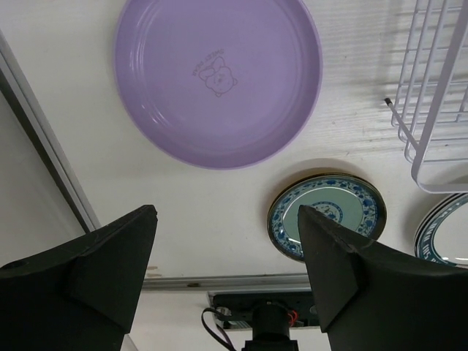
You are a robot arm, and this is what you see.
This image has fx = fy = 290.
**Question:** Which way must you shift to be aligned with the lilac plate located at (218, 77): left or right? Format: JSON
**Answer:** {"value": "left"}

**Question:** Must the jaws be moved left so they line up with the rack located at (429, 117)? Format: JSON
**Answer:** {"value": false}

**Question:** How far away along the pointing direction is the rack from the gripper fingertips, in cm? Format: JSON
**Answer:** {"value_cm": 7.7}

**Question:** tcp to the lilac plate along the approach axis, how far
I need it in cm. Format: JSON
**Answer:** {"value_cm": 18.7}

